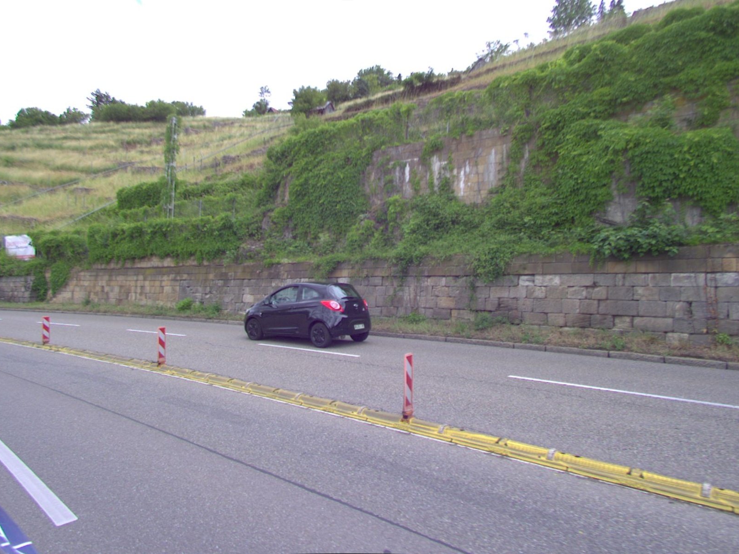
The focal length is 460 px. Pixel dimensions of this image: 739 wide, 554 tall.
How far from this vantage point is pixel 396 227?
14.6 m

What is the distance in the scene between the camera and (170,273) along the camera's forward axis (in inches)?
768

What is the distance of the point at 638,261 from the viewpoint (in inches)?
383

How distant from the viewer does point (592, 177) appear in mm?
10796

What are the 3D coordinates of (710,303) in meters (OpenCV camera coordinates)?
(6.37, 0.48, 8.90)

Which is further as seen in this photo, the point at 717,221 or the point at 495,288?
the point at 495,288

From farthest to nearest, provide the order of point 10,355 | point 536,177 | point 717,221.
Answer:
1. point 536,177
2. point 10,355
3. point 717,221

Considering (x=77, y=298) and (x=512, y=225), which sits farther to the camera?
(x=77, y=298)

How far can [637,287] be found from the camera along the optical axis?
9.68 metres

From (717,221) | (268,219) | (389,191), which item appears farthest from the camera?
(268,219)

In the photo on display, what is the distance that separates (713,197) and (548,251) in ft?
10.5

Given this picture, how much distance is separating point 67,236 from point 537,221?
25628 mm

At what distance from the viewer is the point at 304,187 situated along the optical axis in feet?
58.1

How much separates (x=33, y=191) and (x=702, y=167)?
61.9m

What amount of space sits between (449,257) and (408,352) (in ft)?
11.3

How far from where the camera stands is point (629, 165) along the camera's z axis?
10.3 metres

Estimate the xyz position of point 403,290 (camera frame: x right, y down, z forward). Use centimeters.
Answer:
(95, 36, 1316)

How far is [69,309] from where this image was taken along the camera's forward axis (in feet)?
74.6

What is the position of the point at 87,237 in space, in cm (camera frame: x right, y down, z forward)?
(-1566, -212, 2495)

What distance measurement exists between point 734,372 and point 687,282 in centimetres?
189

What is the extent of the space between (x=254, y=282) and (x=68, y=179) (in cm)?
4882

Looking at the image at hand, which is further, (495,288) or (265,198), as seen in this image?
(265,198)

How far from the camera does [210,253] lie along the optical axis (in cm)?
1849
